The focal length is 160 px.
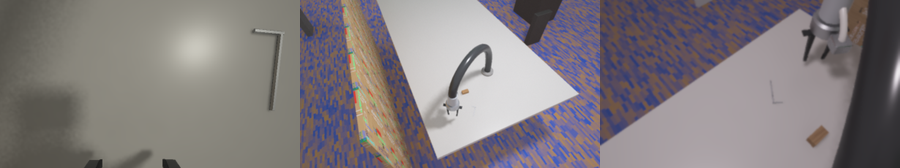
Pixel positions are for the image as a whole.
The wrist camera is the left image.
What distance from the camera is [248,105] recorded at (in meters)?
0.158

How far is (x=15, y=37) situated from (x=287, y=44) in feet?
0.794

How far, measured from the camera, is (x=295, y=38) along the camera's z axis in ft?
0.523

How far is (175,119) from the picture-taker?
0.151 m

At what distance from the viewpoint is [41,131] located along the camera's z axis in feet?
0.457

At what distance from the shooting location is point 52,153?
14.1 centimetres

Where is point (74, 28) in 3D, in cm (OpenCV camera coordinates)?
(-6.7, -4.8, 13.8)

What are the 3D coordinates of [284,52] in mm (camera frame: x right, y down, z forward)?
(120, -29, 159)

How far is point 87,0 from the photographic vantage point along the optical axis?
0.454 feet

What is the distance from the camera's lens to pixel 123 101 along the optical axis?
0.146 meters

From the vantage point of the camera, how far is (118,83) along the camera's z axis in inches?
5.69
